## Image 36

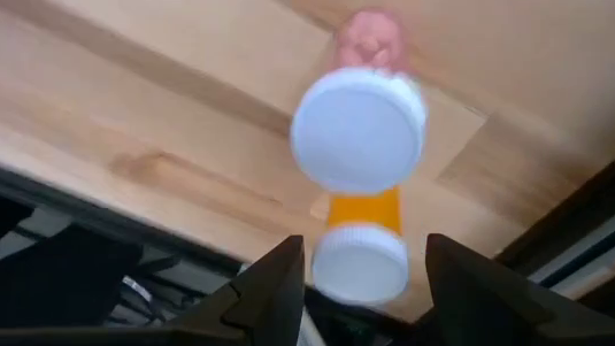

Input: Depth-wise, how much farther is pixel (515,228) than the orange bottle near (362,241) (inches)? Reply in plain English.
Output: Relative to the camera, pixel (515,228) is deeper than the orange bottle near (362,241) by 2.8 inches.
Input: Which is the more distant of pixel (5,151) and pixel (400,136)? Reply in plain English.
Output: In terms of distance to the camera, between pixel (5,151) and pixel (400,136) the larger belongs to pixel (5,151).
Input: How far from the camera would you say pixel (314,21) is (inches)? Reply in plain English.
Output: Seen from the camera, pixel (314,21) lies at a depth of 4.9 inches.
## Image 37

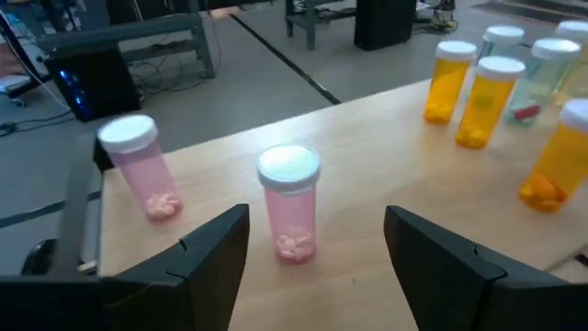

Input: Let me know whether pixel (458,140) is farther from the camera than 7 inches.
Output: Yes.
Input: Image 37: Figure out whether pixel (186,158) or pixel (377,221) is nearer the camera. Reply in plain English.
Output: Between pixel (377,221) and pixel (186,158), the one closer to the camera is pixel (377,221).
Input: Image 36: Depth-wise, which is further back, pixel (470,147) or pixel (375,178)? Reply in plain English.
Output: Of pixel (470,147) and pixel (375,178), the one farther from the camera is pixel (470,147).
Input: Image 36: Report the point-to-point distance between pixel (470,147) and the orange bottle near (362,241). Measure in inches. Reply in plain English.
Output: As the crow flies, pixel (470,147) to the orange bottle near (362,241) is 3.0 inches.
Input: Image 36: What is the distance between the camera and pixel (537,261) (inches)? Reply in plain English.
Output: The z-distance from the camera to pixel (537,261) is 5.9 inches.
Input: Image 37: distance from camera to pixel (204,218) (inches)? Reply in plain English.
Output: The depth of pixel (204,218) is 7.2 inches.
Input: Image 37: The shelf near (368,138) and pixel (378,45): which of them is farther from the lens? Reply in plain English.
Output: Between the shelf near (368,138) and pixel (378,45), the one lying at greater depth is pixel (378,45).
